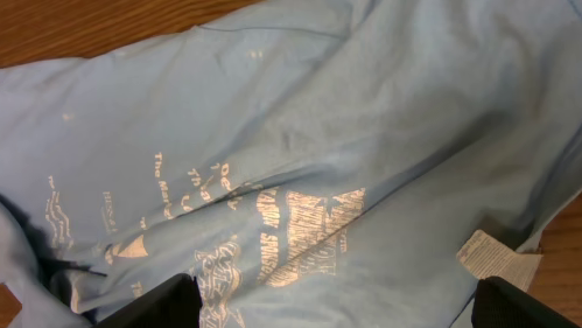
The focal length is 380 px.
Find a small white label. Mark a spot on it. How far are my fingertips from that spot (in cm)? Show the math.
Where the fingertips would meet: at (335, 296), depth ≈ 9.5 cm
Small white label: at (488, 258), depth ≈ 21.0 cm
Forward = object depth - fingertip depth = 21.0 - 9.5 = 11.5 cm
Right of the fingertips ≈ 8.5 cm
Down from the fingertips ≈ 2.2 cm
Straight-line distance = √(forward² + right² + down²) = √(11.5² + 8.5² + 2.2²) = 14.5 cm
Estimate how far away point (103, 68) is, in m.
0.280
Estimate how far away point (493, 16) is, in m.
0.191
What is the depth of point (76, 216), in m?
0.323
